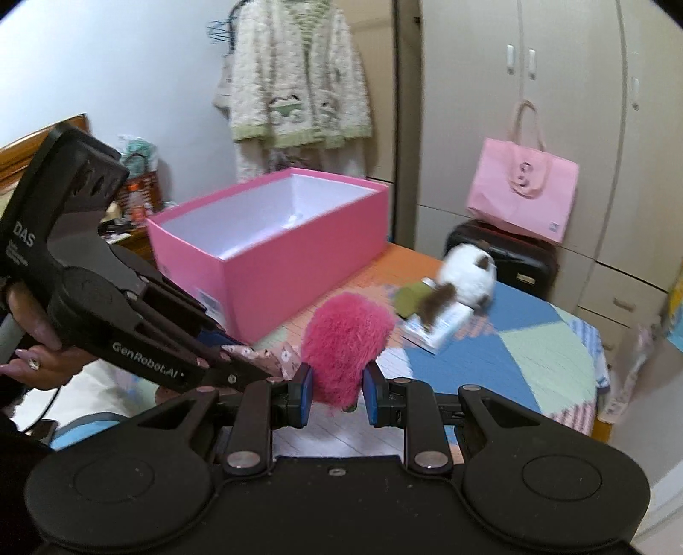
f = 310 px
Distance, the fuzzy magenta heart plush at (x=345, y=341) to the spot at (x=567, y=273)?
approx. 110.8 cm
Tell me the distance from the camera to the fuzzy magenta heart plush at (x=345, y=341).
approx. 14.0 cm
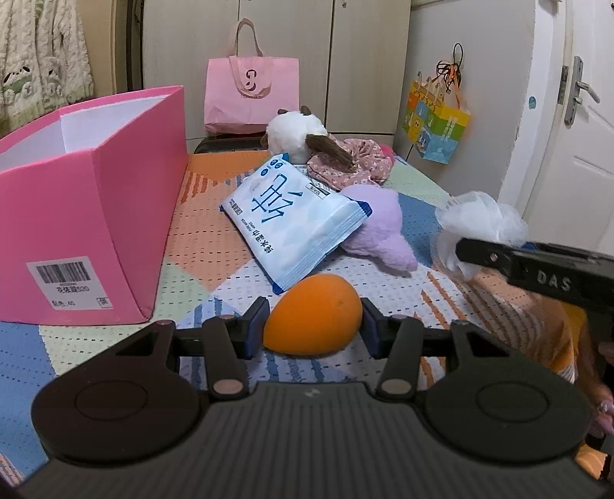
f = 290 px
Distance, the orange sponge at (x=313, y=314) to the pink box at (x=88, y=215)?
approx. 11.6 cm
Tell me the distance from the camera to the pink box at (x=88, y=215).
approx. 10.3 cm
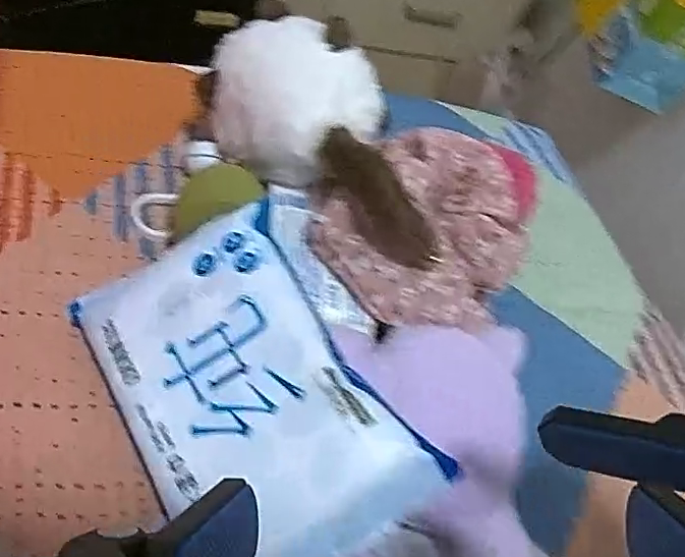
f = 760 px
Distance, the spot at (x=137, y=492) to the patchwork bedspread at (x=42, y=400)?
approx. 4.7 cm
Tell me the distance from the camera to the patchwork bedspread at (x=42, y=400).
approx. 24.4 cm
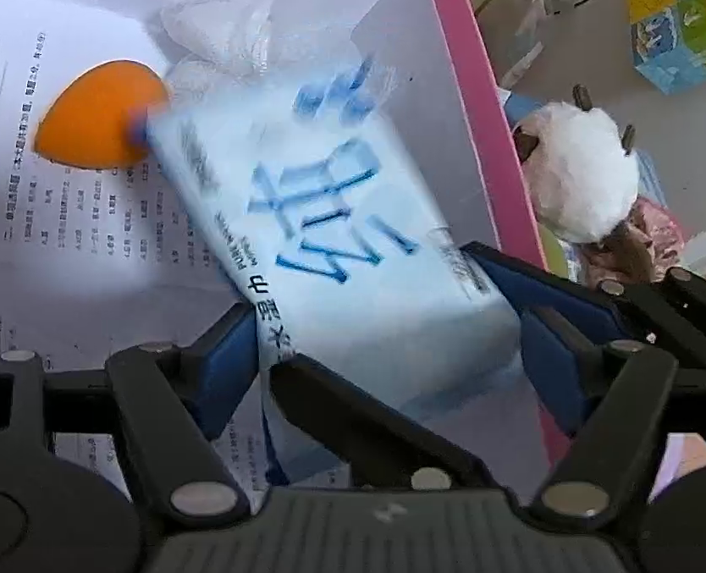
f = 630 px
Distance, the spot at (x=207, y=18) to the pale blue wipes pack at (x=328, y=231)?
approx. 12.8 cm
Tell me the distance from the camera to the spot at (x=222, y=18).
approx. 23.3 cm
